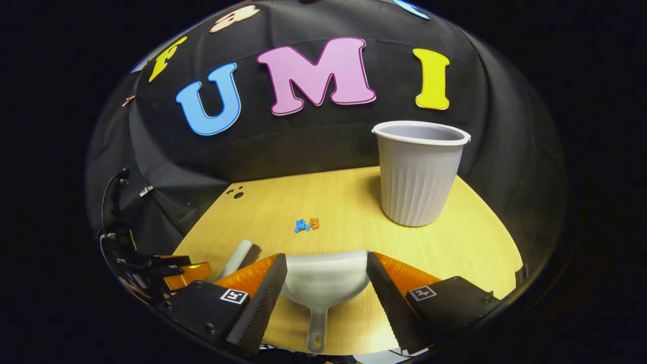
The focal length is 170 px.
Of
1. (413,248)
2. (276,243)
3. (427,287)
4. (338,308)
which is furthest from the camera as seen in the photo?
(276,243)

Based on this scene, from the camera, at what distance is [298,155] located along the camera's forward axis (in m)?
0.623

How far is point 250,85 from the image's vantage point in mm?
399

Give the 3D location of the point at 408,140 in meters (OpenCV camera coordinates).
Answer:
(0.146, -0.089, 0.243)

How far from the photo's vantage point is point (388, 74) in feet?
1.238

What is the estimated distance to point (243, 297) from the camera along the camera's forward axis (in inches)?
2.38

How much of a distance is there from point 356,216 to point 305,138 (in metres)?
0.360

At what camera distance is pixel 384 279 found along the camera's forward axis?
91 millimetres

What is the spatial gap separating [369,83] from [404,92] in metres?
0.132

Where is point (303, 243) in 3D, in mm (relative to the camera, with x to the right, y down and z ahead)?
(-55, 173, 401)

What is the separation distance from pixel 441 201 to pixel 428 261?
6.36 inches

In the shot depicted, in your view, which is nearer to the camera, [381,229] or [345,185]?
[381,229]

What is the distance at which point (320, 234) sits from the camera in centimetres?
42.1

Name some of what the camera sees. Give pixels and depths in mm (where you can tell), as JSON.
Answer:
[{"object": "broom", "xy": [242, 259], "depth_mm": 322}, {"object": "dustpan", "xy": [326, 278]}, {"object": "trash", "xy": [302, 224], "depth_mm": 442}, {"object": "garbage bin", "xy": [419, 172], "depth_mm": 271}]

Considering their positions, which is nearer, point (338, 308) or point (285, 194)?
point (338, 308)

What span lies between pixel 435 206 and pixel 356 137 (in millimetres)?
391

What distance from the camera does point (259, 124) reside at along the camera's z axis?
1.681 feet

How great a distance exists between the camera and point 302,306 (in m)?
0.239
